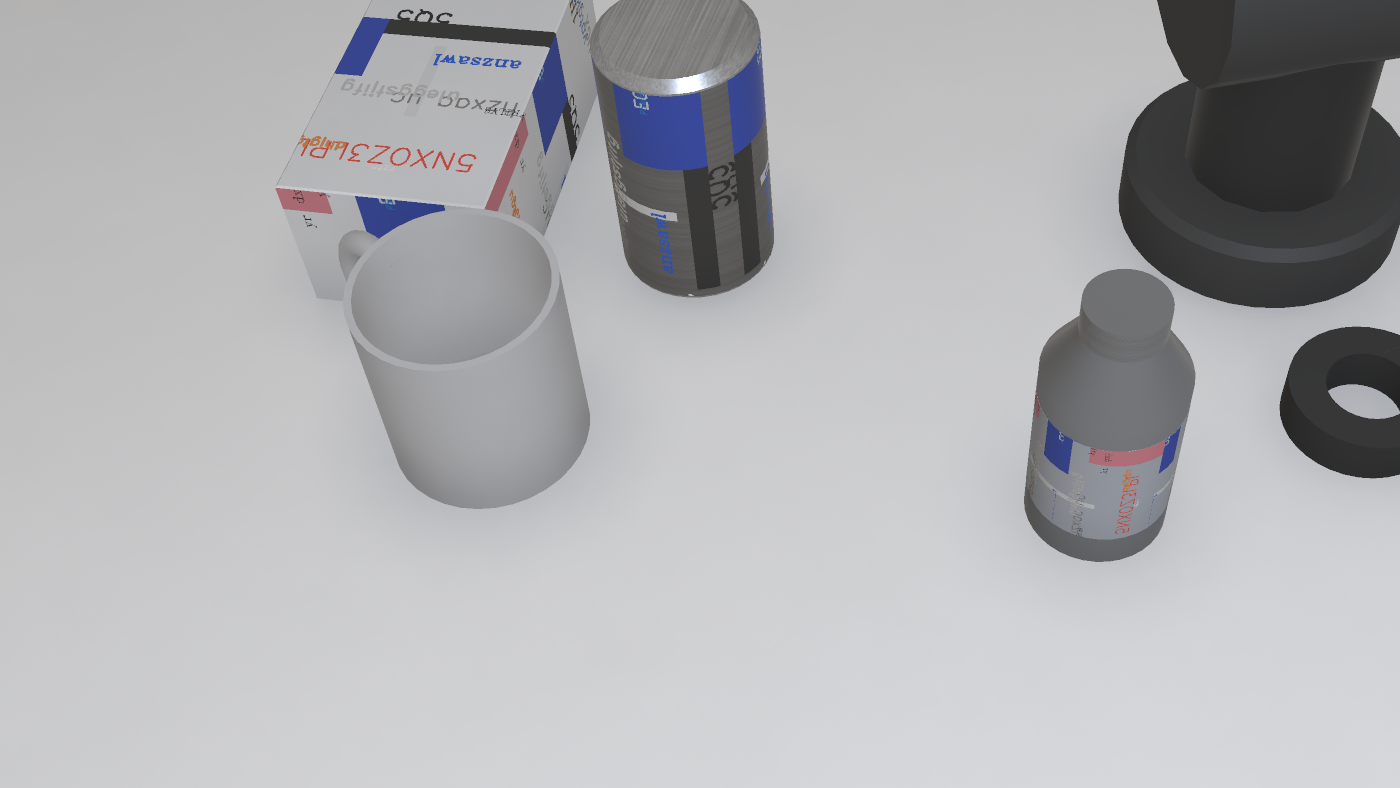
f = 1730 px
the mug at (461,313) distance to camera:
70.5 centimeters
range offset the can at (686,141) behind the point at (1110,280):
9.0 centimeters
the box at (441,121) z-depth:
72.1 centimeters
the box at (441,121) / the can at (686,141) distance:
11.8 centimeters
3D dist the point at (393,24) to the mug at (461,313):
14.8 centimeters
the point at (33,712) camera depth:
63.9 centimeters
